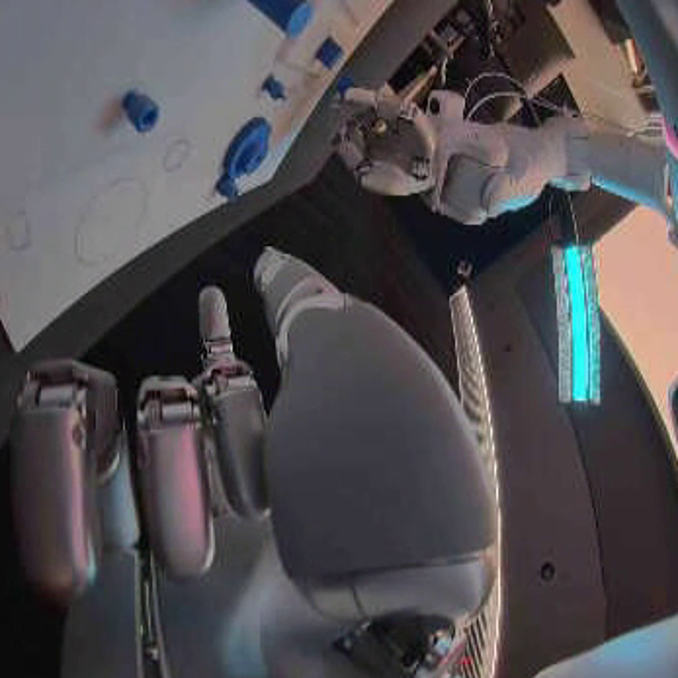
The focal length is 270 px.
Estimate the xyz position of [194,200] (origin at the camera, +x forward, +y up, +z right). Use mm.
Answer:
(224, 115, -141)

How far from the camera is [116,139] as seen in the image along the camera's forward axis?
0.265 feet

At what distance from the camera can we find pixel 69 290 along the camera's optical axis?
120 millimetres

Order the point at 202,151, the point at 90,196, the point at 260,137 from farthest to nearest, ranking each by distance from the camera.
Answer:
the point at 260,137 > the point at 202,151 > the point at 90,196

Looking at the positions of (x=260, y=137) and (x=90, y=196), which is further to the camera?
(x=260, y=137)

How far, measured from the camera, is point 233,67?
135 mm

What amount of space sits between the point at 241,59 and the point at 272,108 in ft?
0.33

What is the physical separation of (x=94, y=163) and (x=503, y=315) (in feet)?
8.77

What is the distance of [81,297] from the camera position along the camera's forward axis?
147 millimetres

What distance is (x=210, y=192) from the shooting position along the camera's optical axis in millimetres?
244

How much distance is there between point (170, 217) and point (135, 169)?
9.0 centimetres

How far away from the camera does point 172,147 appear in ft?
0.46

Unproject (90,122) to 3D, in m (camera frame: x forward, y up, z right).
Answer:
(0.061, 0.075, -0.096)

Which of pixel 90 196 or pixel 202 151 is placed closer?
pixel 90 196

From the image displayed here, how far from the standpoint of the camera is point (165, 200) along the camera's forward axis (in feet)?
0.58

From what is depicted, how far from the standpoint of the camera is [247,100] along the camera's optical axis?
0.18 meters

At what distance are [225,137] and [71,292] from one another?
0.548 ft

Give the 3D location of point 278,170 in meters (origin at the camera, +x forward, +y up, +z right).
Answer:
(0.425, 0.241, -0.099)

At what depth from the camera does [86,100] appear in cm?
5.4

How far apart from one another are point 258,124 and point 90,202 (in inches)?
6.67

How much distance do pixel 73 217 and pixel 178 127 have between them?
3.27 inches

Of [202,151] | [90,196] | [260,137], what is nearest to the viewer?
[90,196]
